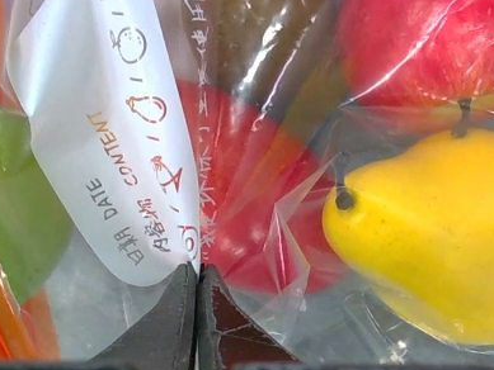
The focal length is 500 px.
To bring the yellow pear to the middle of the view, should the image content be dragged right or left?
left
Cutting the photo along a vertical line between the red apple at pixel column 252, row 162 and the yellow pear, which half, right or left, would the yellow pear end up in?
right
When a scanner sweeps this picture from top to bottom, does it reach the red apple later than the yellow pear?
no
